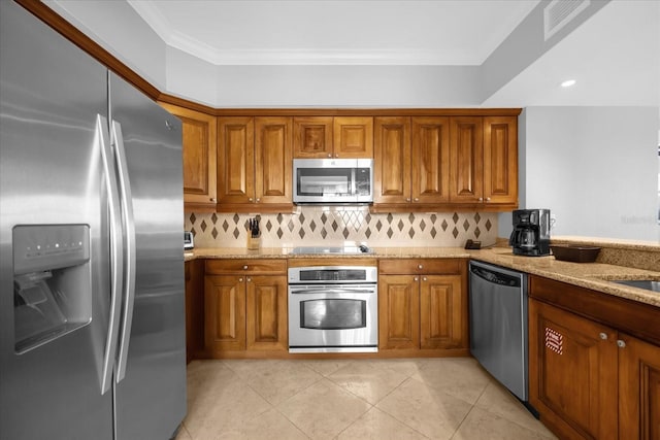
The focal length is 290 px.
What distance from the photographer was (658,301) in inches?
43.0

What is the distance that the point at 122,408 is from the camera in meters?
1.14

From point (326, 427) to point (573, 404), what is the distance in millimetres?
1326

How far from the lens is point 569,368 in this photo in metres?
1.52

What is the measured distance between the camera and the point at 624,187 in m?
2.83

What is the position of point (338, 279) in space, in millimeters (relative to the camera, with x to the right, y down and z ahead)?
(76, 519, 2533)

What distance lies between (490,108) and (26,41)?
3167mm

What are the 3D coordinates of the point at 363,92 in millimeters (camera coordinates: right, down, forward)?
(318, -1212, 2770)

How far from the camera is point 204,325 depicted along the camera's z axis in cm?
256

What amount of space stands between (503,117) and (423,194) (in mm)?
1075

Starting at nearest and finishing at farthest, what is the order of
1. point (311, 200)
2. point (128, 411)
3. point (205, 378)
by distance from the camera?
1. point (128, 411)
2. point (205, 378)
3. point (311, 200)

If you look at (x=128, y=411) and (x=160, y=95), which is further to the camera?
(x=160, y=95)

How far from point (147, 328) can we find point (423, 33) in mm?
2803

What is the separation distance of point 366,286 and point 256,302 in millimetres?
970

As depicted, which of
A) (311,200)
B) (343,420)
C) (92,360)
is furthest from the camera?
(311,200)

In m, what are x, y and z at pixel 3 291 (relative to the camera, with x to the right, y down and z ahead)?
(-0.77, 0.17, 0.69)

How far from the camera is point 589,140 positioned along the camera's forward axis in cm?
280

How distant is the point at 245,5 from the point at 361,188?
66.2 inches

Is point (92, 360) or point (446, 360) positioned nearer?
point (92, 360)

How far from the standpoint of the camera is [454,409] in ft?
6.22

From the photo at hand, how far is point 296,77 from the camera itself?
9.05ft

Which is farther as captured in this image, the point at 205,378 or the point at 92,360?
the point at 205,378

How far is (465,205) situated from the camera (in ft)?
9.43
